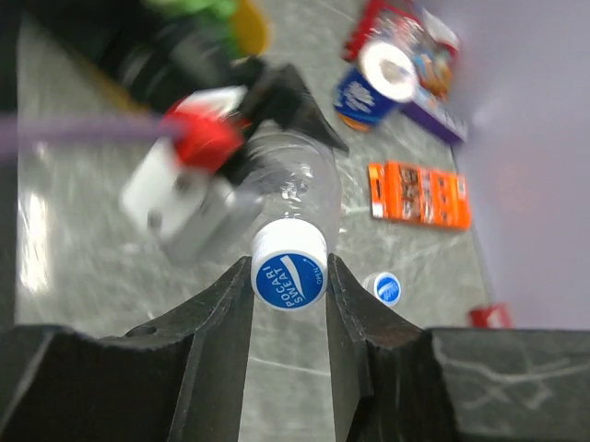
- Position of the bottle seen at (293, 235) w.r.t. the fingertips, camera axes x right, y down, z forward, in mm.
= (2, -12, -15)
